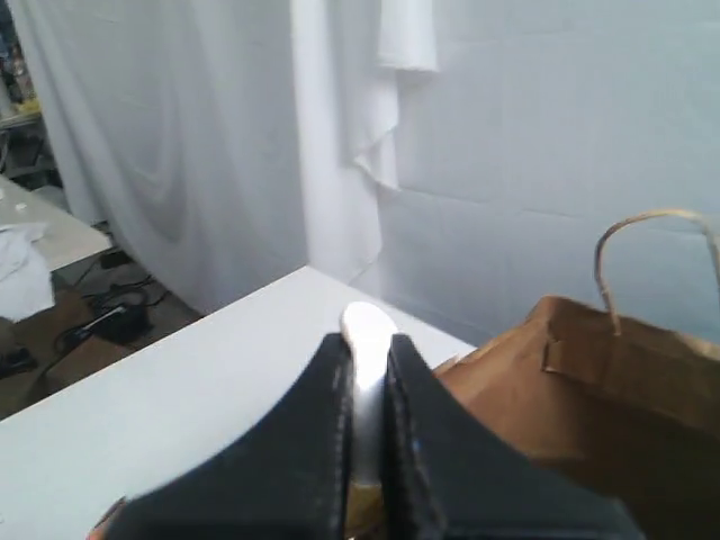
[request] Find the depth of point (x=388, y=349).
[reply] I'd estimate 10.7 centimetres.
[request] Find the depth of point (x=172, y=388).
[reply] I'd estimate 77.0 centimetres.
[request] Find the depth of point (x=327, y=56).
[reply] I'd estimate 101.1 centimetres.
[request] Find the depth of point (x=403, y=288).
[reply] I'd estimate 121.2 centimetres.
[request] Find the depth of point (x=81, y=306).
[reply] I'd estimate 241.0 centimetres.
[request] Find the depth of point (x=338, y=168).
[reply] I'd estimate 110.2 centimetres.
